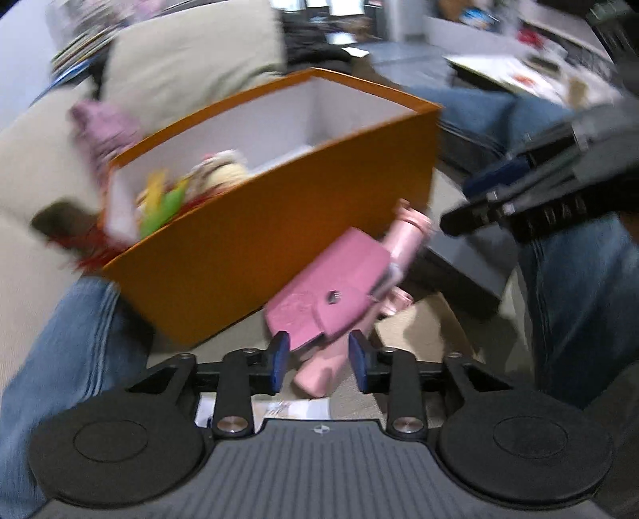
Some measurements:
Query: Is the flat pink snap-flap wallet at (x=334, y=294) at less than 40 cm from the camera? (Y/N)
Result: Y
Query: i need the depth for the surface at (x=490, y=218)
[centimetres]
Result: 13.4
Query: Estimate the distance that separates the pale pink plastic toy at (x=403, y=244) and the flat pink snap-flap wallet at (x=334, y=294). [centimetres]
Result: 7.3
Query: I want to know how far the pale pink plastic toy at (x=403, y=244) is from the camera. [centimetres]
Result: 23.5
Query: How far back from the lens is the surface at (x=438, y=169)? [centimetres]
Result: 34.7
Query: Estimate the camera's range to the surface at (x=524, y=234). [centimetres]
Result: 11.2
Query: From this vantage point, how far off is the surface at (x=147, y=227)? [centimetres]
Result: 21.5
